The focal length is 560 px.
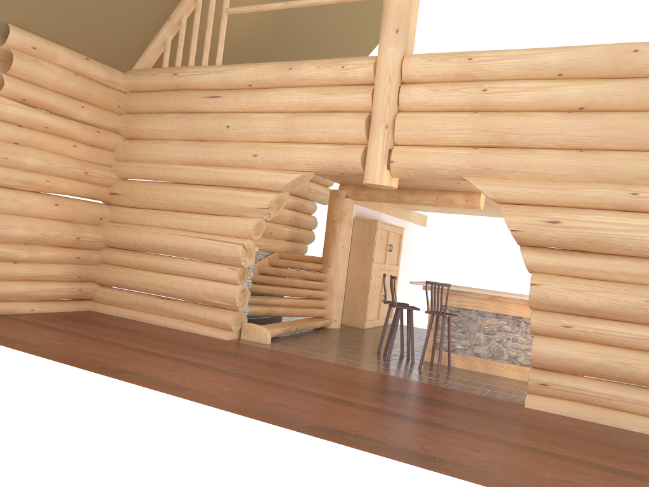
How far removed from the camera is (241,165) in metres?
9.11

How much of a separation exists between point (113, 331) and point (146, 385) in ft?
9.84

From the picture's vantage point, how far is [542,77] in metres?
7.19

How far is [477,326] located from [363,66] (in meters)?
4.37

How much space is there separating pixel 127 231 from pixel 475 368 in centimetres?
634

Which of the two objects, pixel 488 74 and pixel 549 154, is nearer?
pixel 549 154

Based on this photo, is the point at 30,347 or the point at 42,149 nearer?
the point at 30,347

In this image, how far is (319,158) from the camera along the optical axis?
8373 millimetres

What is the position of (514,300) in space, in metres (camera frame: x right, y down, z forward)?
(2.89, 0.87, 8.54)

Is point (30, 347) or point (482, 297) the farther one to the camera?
point (482, 297)

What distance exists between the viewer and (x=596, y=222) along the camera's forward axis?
260 inches

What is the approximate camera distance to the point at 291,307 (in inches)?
432

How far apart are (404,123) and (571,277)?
117 inches

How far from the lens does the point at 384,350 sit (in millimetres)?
9166

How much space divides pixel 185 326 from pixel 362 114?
444 cm

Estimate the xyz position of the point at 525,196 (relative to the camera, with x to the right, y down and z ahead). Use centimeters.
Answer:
(253, -59, 708)

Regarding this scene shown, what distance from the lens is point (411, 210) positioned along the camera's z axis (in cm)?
1591

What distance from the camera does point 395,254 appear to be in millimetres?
13671

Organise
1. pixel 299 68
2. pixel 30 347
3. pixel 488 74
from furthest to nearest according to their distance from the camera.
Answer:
1. pixel 299 68
2. pixel 488 74
3. pixel 30 347

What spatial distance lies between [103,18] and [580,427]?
917cm

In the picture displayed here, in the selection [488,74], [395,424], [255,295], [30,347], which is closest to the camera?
[395,424]

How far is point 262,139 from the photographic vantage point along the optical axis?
9.00 metres

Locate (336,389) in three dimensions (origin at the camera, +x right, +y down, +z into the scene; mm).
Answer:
(136, 1692, 6509)
